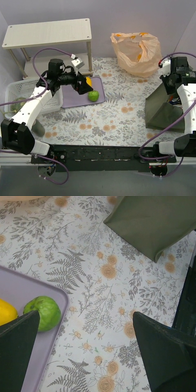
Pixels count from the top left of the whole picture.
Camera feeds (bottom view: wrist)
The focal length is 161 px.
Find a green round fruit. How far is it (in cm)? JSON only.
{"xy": [44, 312], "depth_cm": 30.4}
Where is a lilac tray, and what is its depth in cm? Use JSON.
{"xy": [4, 284], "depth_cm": 37.1}
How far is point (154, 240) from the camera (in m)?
0.459
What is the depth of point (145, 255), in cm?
50.8
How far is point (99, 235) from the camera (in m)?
0.490
